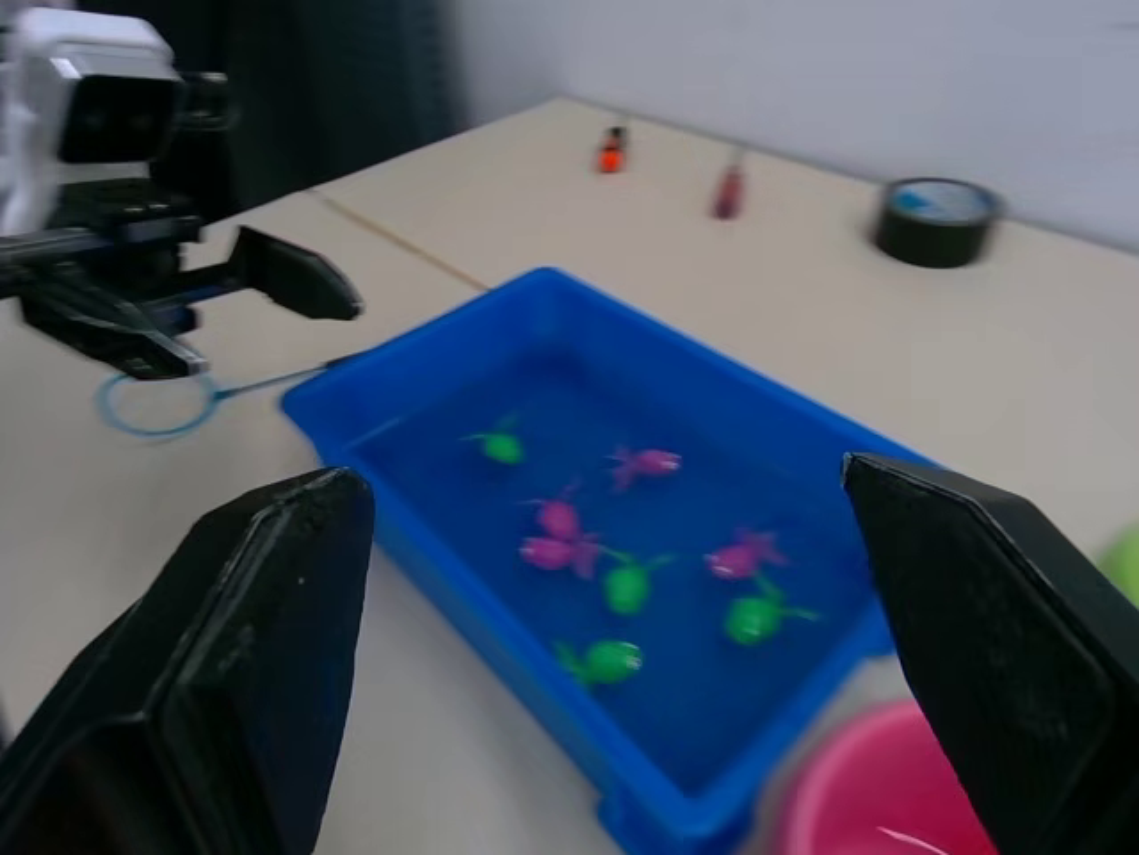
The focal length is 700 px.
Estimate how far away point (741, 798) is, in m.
0.21
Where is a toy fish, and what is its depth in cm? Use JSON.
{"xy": [607, 663], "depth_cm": 29.4}
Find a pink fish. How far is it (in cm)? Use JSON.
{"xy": [741, 560], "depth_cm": 32.6}
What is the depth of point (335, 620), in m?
0.08
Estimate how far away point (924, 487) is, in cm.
7.9
